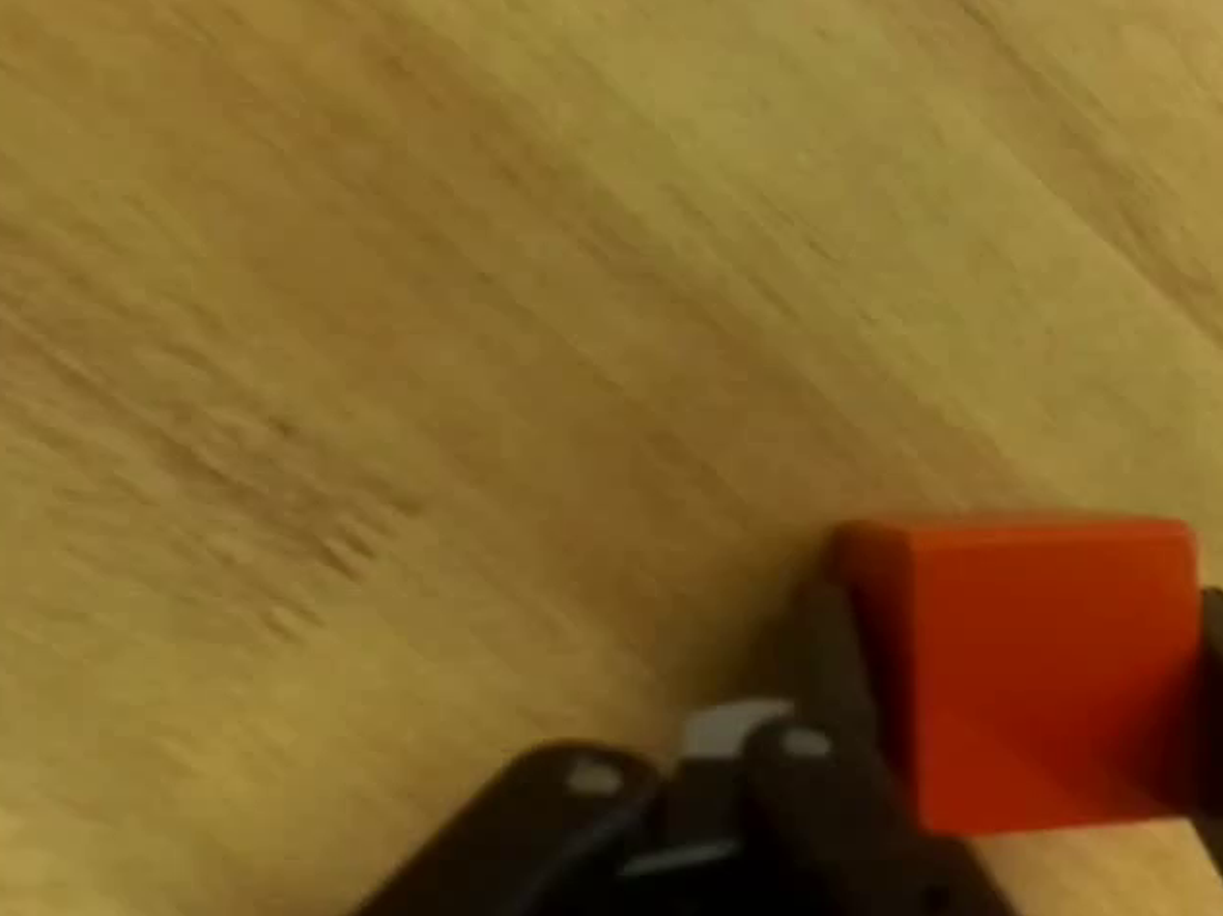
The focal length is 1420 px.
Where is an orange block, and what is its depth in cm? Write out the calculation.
Position in the image: (1026, 613)
Opposite edges: (1015, 521), (1023, 830)
Apparent span = √((1023 - 1015)² + (830 - 521)²) = 309 px
True span ≈ 3.3 cm
Distance from the camera = focal length × true span / apparent span = 1420 × 3.3 / 309 = 15.2 cm
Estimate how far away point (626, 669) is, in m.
0.169
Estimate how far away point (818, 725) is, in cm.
12.8
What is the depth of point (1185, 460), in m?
0.181
